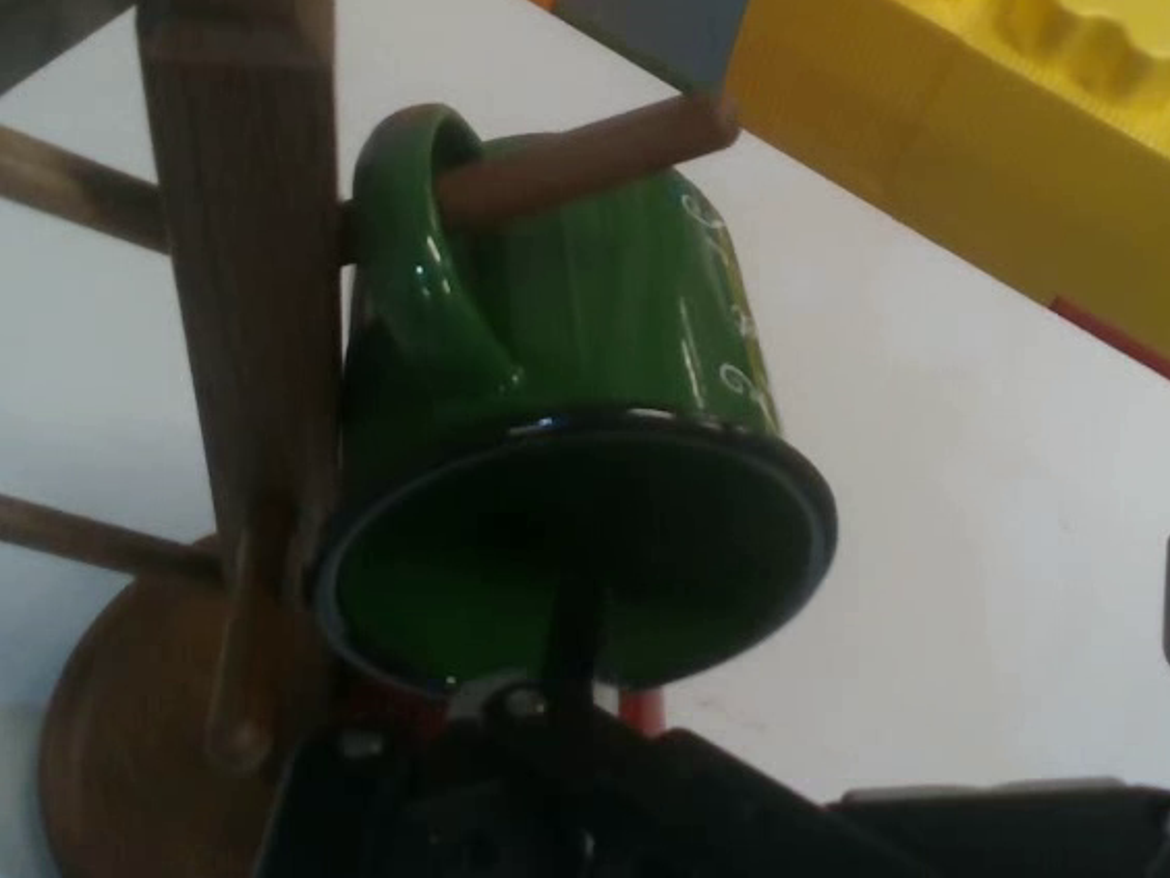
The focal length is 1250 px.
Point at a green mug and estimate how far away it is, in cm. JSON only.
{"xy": [561, 409], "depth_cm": 18.3}
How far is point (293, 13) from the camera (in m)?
0.15
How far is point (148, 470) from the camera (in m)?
0.45
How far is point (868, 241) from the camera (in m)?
0.58
